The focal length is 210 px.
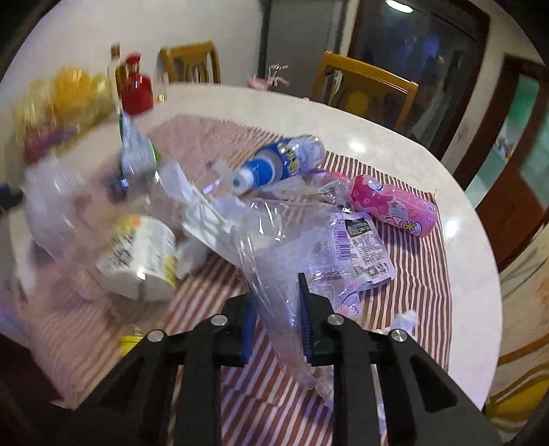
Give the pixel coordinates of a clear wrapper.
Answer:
[275,247]

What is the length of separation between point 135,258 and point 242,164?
0.23 m

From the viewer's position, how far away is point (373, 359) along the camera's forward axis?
60 millimetres

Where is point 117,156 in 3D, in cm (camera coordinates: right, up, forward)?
(-31.1, 13.5, 30.4)

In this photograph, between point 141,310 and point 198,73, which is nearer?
point 141,310

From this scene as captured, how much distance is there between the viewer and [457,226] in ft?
0.97

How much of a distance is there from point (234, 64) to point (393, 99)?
3.968 ft

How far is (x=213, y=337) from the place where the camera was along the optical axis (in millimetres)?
65

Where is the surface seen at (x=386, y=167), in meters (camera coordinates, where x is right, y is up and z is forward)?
(0.221, 0.120, 0.375)

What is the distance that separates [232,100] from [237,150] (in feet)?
1.02

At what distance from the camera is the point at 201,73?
91.8 centimetres

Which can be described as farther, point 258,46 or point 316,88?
point 258,46

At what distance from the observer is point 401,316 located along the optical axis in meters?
0.18

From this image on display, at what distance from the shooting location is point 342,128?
470mm

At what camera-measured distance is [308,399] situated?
12.8 cm

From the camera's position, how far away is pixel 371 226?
231 millimetres

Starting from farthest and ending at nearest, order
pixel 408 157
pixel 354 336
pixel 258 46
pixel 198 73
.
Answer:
pixel 258 46 > pixel 198 73 > pixel 408 157 > pixel 354 336

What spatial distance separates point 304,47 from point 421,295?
72.55 inches
